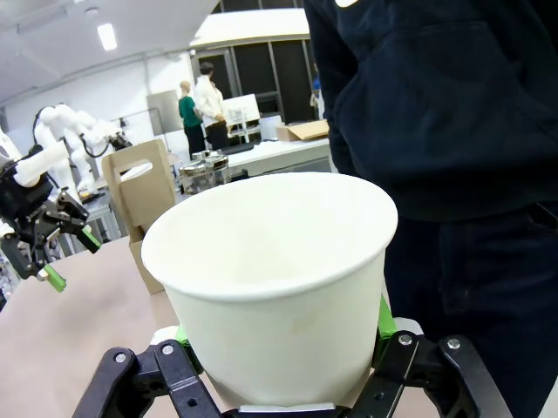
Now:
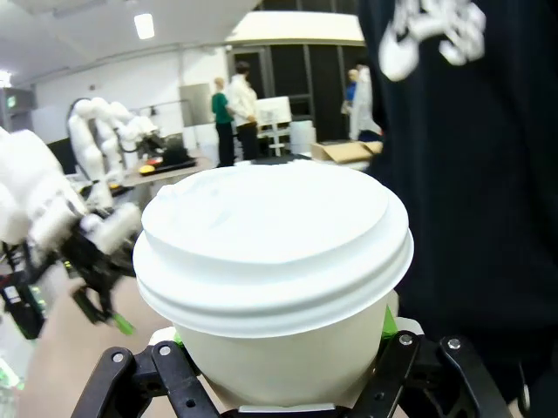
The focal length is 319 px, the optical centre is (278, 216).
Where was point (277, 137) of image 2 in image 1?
[248, 135]
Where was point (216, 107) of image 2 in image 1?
[184, 111]
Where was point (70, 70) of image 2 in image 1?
[38, 89]
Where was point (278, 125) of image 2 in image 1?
[248, 124]
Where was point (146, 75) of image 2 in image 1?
[113, 87]
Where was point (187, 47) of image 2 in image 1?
[151, 56]
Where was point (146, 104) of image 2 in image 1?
[115, 117]
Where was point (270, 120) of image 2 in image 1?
[239, 119]
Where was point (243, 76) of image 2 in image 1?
[208, 76]
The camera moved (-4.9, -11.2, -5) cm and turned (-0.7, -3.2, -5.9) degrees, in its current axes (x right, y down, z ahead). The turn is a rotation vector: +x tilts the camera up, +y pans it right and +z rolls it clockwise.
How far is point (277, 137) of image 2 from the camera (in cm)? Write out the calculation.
Same point in image 1: (248, 135)
Lens distortion: small
With the camera's turn undone = (248, 135) rotated by (0.7, 3.2, 5.9) degrees = (274, 129)
Disparity in y = 129 - 137 = -8 px, too small to triangulate
Depth by eye ≈ 524.1 cm
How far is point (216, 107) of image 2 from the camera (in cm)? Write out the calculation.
Same point in image 1: (184, 111)
Lens distortion: too large to triangulate
Depth by eye ≈ 447.7 cm
